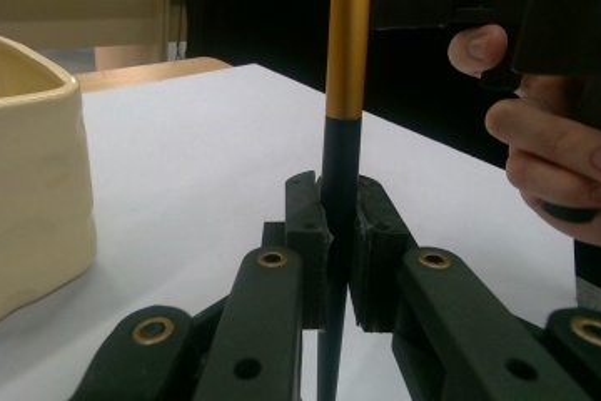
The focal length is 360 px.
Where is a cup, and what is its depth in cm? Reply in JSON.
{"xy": [17, 223], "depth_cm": 15.5}
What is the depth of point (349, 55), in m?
0.08
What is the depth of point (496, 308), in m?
0.06
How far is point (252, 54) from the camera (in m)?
1.33
